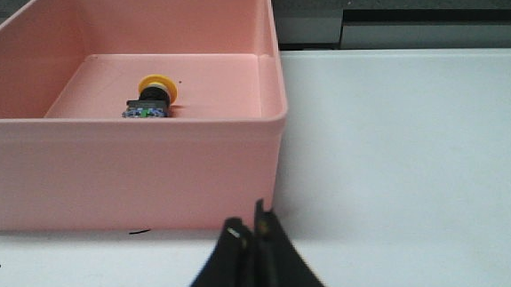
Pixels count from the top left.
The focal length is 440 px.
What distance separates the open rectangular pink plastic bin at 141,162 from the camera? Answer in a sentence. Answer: The camera is 27.7cm from the open rectangular pink plastic bin at 141,162.
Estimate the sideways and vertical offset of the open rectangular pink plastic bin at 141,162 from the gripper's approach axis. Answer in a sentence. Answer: Aligning the claw with the open rectangular pink plastic bin at 141,162 in the gripper's frame takes 6.9cm left and 4.5cm down.
